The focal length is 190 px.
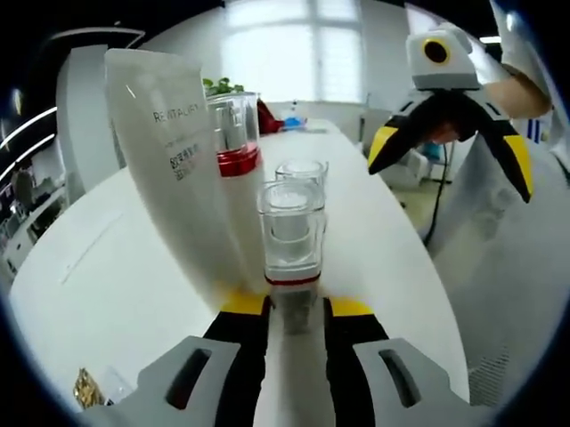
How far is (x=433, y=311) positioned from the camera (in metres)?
0.13

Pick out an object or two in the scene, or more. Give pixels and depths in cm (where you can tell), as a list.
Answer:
- white table (107, 267)
- white tube (165, 151): 5.0 cm
- tall pump bottle (236, 147): 10.8 cm

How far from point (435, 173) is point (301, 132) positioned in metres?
2.45

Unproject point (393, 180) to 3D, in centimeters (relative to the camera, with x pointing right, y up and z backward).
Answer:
(84.0, 25.8, -134.0)

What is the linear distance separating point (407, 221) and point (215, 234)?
274 millimetres

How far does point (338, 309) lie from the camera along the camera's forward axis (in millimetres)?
86

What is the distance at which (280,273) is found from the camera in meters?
0.08

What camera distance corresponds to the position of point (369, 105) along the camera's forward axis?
6.185ft

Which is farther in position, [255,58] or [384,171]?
[255,58]

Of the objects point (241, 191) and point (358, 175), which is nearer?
point (241, 191)

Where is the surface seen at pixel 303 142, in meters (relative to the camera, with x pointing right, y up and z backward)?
(0.057, 0.271, -0.703)

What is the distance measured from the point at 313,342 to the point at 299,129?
106.5 cm

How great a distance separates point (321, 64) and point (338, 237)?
2.32 meters

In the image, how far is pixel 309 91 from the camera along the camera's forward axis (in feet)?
6.26

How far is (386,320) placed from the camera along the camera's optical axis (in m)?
0.13

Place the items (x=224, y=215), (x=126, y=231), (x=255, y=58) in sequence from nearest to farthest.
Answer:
(x=224, y=215)
(x=126, y=231)
(x=255, y=58)

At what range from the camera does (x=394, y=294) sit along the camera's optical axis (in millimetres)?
155

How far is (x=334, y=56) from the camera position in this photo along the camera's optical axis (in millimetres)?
1618
